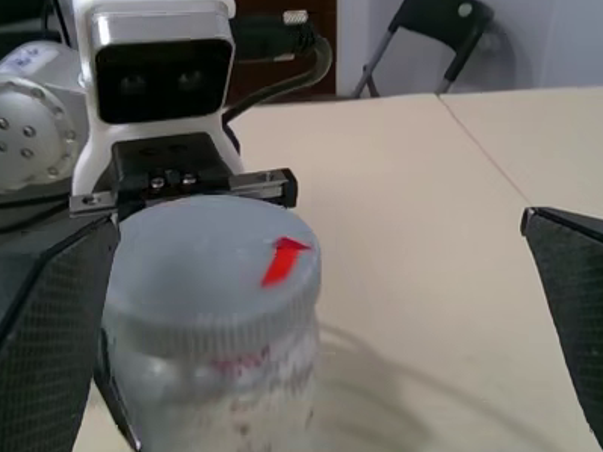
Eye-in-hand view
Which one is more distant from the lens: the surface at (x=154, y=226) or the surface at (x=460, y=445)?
the surface at (x=460, y=445)
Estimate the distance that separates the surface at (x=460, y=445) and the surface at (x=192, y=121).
22.8 cm
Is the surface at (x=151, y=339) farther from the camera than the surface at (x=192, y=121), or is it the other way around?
the surface at (x=192, y=121)
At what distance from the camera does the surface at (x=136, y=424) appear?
12.9 cm
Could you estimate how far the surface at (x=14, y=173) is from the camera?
27.7 cm
